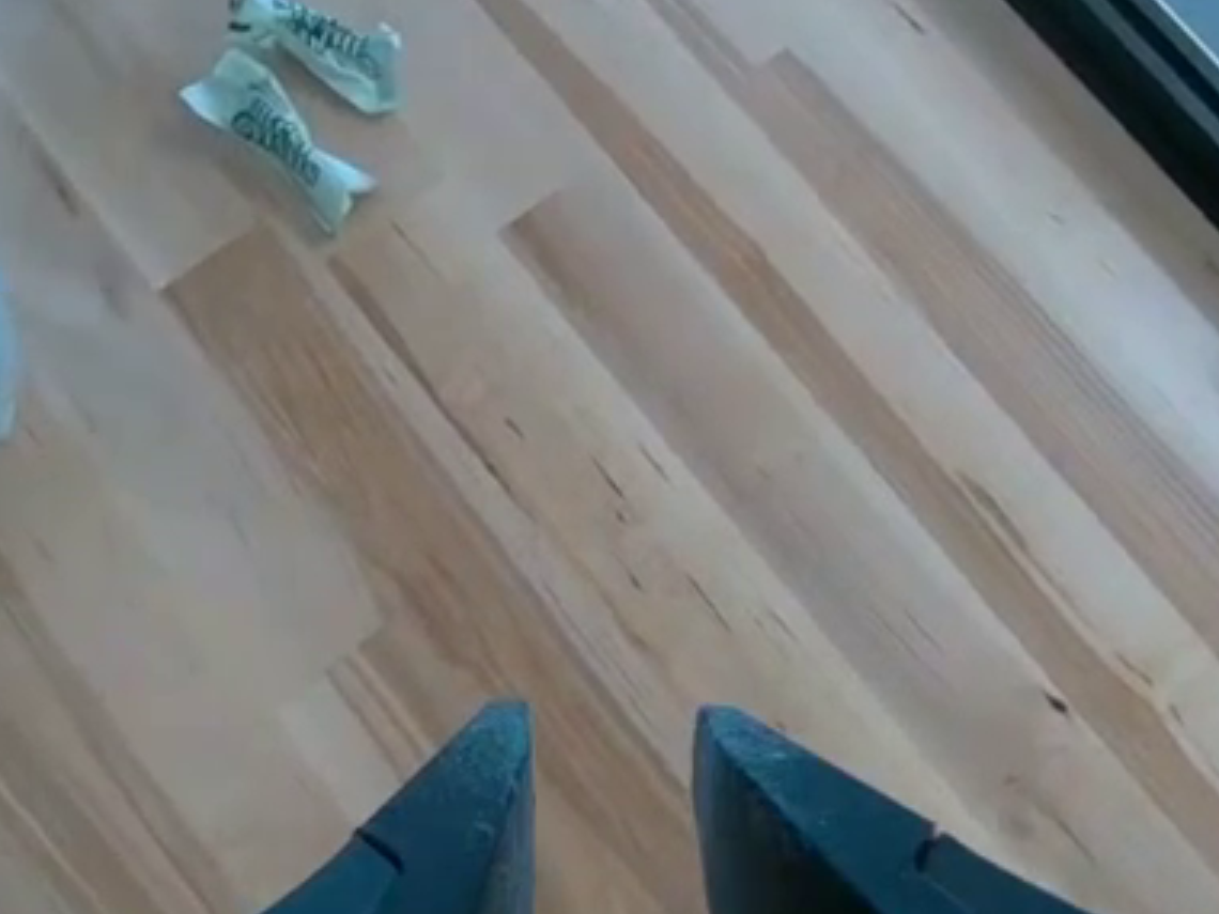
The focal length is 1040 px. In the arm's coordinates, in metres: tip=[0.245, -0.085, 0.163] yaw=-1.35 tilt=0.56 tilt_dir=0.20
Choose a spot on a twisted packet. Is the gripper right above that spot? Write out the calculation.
Twisted packet: pixel (235, 97)
Going straight down, the gripper lands at: (565, 767)
Error right in the image ≈ -0.098 m
Error up in the image ≈ 0.194 m
Image right, in the arm's axes = (cos(yaw), sin(yaw)) = (cos(-1.35), sin(-1.35)) = (0.219, -0.976)
Image up, in the arm's axes = (-sin(yaw), cos(yaw)) = (0.976, 0.219)
Move = error right × image right + error up × image up = -0.098 × (0.219, -0.976) + 0.194 × (0.976, 0.219) = (0.168, 0.138) m
Goal = tip + move = (0.245, -0.085) + (0.168, 0.138) = (0.413, 0.053) m
Distance to move = √(0.168² + 0.138²) = 0.217 m
Lined up (within 0.02 m)? 0.217 ≥ 0.02, so no
